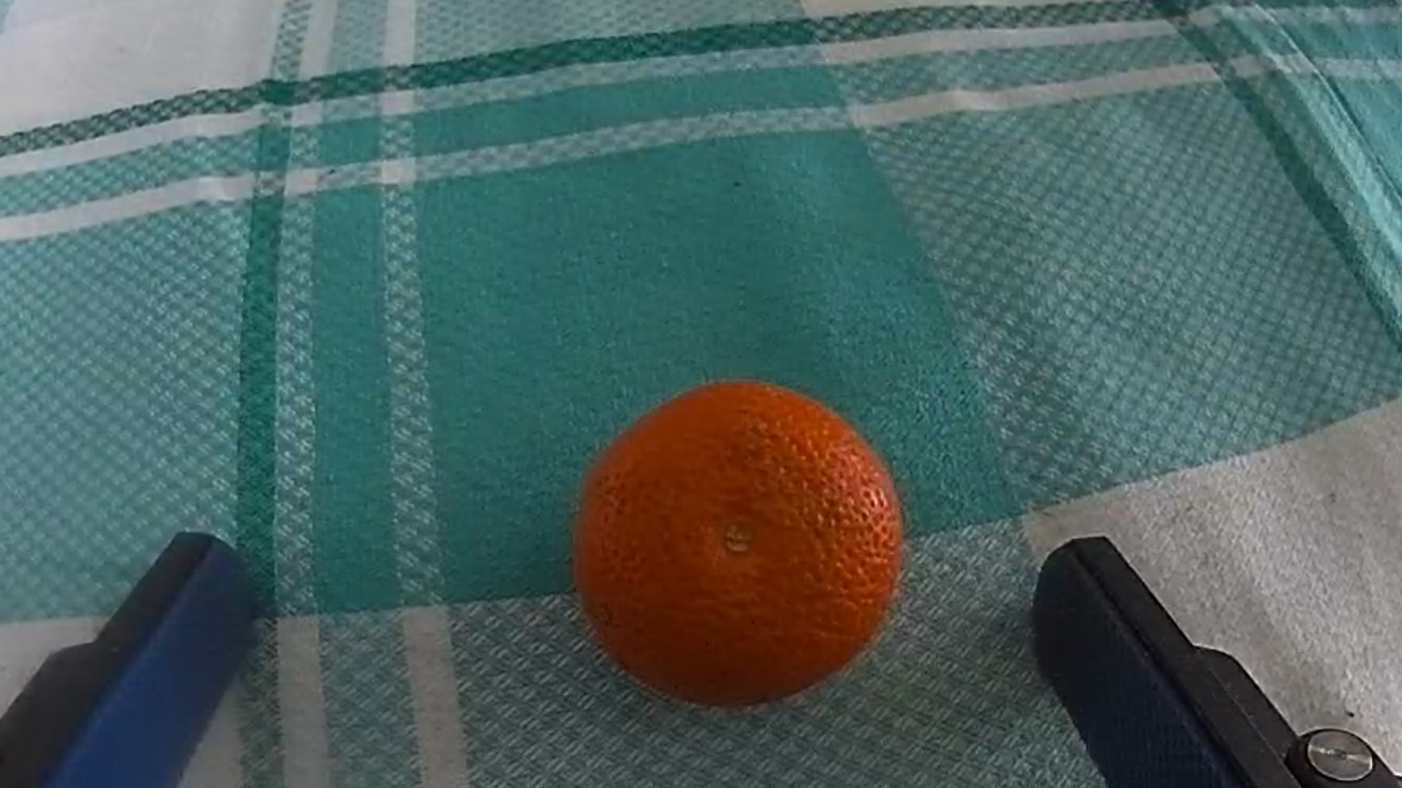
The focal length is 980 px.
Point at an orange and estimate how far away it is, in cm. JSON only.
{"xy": [739, 528], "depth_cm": 9.0}
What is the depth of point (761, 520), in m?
0.091
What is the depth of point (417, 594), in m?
0.112
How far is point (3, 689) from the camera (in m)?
0.101
